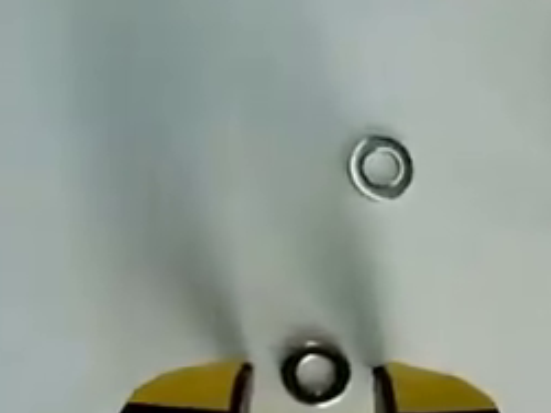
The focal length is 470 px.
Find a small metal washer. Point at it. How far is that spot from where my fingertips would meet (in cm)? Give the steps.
Where the fingertips would meet: at (305, 379), depth ≈ 12.5 cm
Small metal washer: at (374, 146), depth ≈ 14.1 cm
Forward = object depth − fingertip depth = 14.1 − 12.5 = 1.6 cm
Right of the fingertips ≈ 2.1 cm
Down from the fingertips ≈ -6.8 cm
Straight-line distance = √(forward² + right² + down²) = √(1.6² + 2.1² + (-6.8)²) = 7.3 cm
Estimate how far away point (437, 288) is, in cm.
13.1
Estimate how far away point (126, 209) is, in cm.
13.8
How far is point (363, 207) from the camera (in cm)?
13.7
